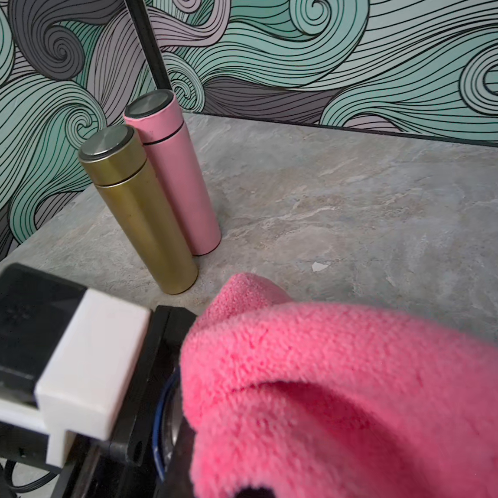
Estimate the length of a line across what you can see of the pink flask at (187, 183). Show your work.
Real size ≈ 22.4 cm
Endpoints: (143, 95), (218, 244)
Apparent size = √((218 − 143)² + (244 − 95)²) = 167 px
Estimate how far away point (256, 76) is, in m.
0.674
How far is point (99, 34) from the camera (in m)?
0.682
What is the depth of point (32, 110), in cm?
62.7
